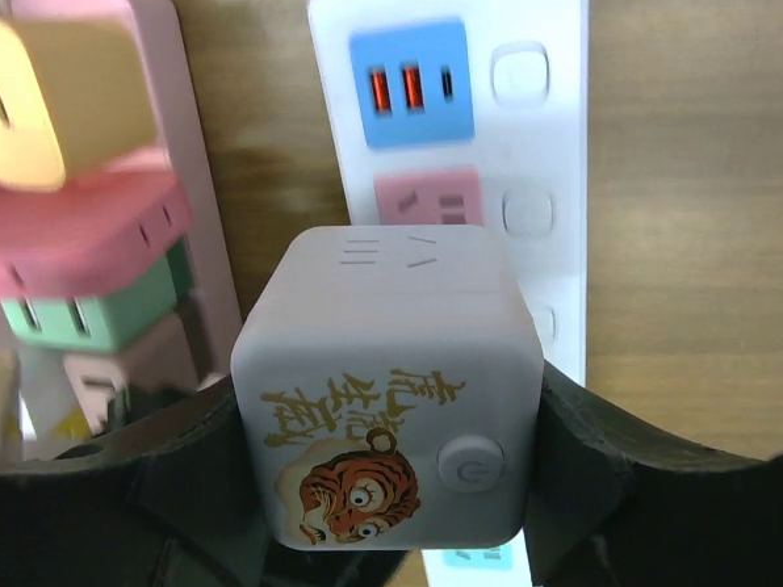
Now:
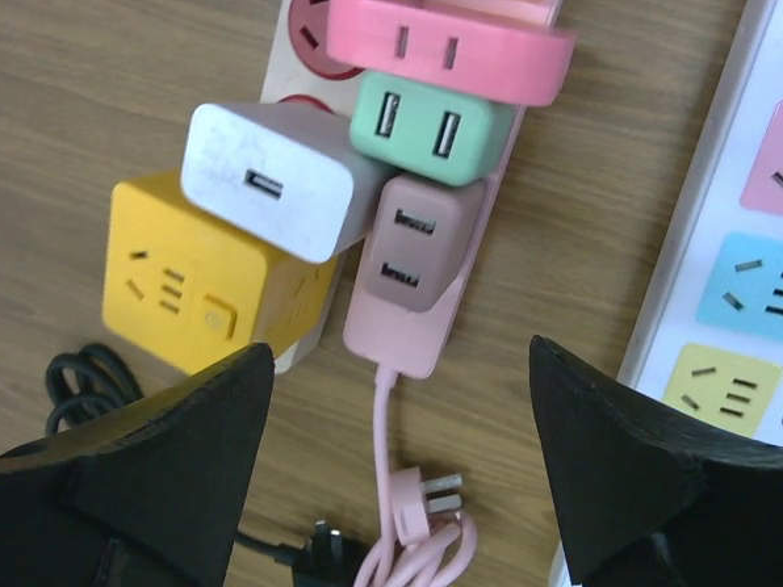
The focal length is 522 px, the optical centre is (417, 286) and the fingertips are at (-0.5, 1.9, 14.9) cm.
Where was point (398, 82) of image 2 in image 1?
[21, 297]
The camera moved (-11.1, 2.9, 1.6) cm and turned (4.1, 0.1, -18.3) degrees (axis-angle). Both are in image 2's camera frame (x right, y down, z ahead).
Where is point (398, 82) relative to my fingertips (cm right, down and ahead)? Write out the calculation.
Match in image 1: (21, 297)
Lens distortion: small
Corrected for the turn = (21, 297) rotated by (-4.1, -0.1, 18.3) degrees = (32, 209)
Parallax in x = 32 - 398 = -366 px
Pixels from centre = 32 - 417 = -385 px
Depth = (focal length * move right - pixels from centre * move ahead) / parallax = (522 * (-11.1) - (-385) * 1.6) / (-366) = (-5794.2 - (-616)) / (-366) = -5178.2 / (-366) = 14.1 cm
Right of the camera = (x - centre x) * depth / focal length = (398 - 417) * 14.1 / 522 = -0.5 cm
Down from the camera = (y - centre y) * depth / focal length = (82 - 286) * 14.1 / 522 = -5.5 cm
From the fingertips = (right, down, depth) - fingertips = (-0.5, -5.5, 14.1) - (-0.5, 1.9, 14.9) = (0.0, -7.4, -0.8) cm
Would closing now pinch that exact spot? no
